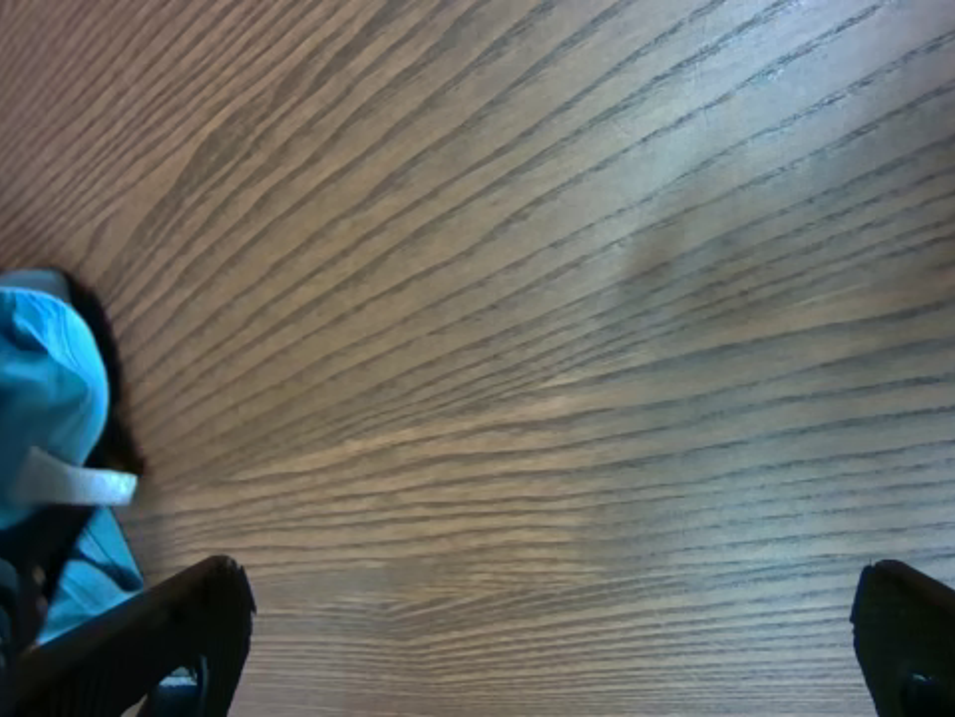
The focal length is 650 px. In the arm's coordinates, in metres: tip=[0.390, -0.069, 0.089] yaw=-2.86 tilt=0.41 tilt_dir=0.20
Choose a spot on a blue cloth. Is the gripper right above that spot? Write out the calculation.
Blue cloth: pixel (2, 327)
Spot straight below the gripper: (693, 359)
Offset right in the picture ~ -0.300 m
Offset up in the picture ~ -0.030 m (measured in the arm's xy plane; from this camera angle, the point appears above the landing spot)
Picture right, in the arm's axes = (cos(yaw), sin(yaw)) = (cos(-2.86), sin(-2.86)) = (-0.961, -0.278)
Picture up, in the arm's axes = (-sin(yaw), cos(yaw)) = (0.278, -0.961)
Move = offset right * picture right + offset up * picture up = -0.300 * (-0.961, -0.278) + (-0.030) * (0.278, -0.961) = (0.280, 0.112) m
Target = tip + move = (0.390, -0.069) + (0.280, 0.112) = (0.670, 0.043) m
Distance to move = sqrt(0.280**2 + 0.112**2) = 0.302 m
Lined up (within 0.02 m)? 0.302 >= 0.02, so no
